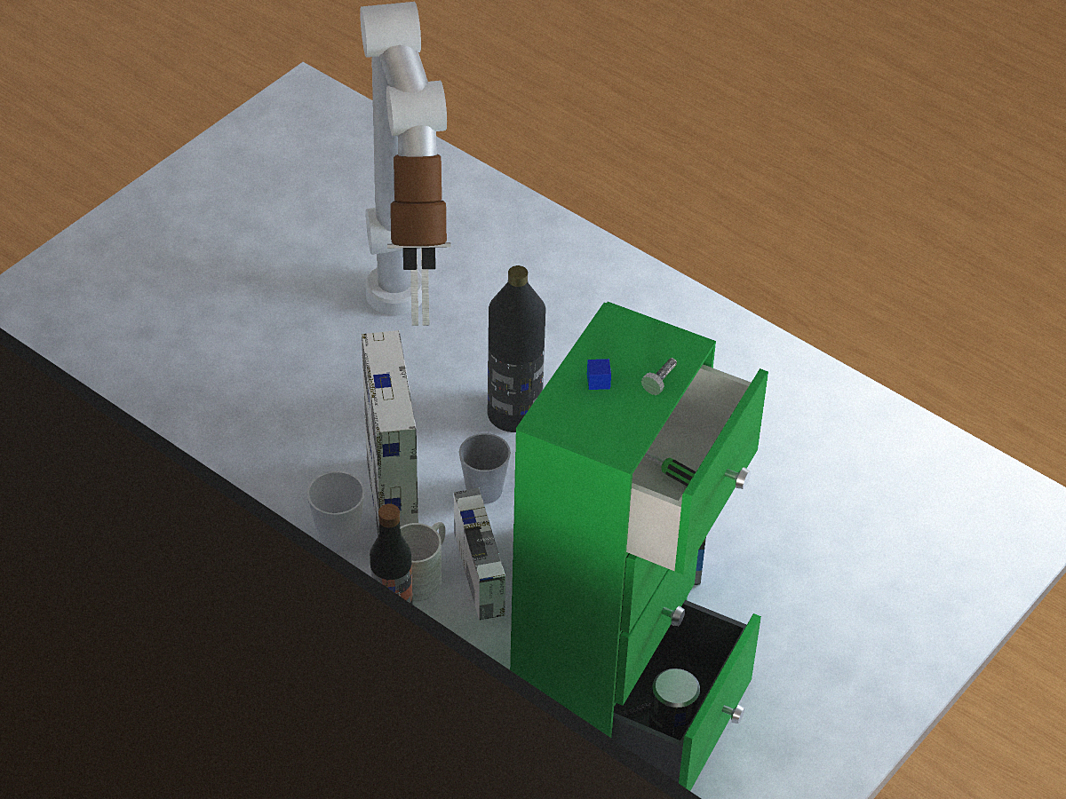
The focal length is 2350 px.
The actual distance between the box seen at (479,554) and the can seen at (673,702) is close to 1.3 ft.
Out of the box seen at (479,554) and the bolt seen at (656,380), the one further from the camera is the box.
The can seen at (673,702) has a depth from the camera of 10.6 ft.
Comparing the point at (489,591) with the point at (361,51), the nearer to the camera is the point at (489,591).
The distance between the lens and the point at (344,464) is 12.1 ft.
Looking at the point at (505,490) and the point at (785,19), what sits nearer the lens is the point at (505,490).
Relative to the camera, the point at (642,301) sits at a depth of 13.0 ft.
